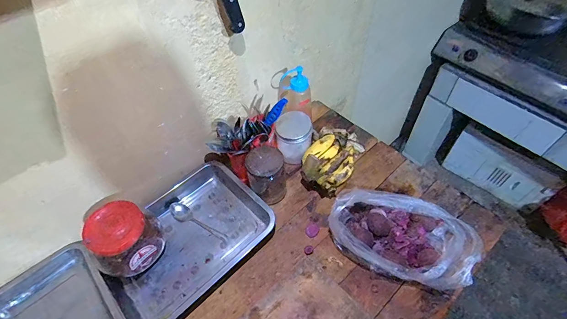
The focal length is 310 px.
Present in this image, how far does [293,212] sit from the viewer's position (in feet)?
2.374

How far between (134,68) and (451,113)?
138.1 cm

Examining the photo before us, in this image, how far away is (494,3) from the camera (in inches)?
45.00

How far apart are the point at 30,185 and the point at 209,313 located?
0.393 m

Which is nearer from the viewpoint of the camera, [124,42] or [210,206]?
[124,42]

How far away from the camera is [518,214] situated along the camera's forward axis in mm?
1507

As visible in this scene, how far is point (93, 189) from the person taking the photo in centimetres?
60.9

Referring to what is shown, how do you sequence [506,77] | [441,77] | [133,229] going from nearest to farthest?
[133,229] → [506,77] → [441,77]

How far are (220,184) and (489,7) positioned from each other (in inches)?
46.70

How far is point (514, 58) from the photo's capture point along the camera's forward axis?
114.6 centimetres

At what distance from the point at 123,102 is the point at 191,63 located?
14.3cm

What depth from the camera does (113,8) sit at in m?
0.451

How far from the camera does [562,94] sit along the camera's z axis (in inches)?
42.20

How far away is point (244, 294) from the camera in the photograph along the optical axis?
61.7 cm

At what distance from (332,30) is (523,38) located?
79.8 cm

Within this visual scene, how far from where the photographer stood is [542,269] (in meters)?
1.354

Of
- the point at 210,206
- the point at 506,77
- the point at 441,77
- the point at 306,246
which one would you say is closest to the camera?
the point at 306,246

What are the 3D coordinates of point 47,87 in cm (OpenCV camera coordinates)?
(-34.6, -10.6, 45.5)

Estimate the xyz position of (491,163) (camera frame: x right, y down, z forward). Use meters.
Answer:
(0.996, 0.019, 1.486)

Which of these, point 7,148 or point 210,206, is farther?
point 210,206

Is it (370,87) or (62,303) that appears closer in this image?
(62,303)

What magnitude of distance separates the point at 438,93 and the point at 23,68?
1.450m

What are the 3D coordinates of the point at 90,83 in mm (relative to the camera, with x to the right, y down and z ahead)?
(-306, -120, 493)
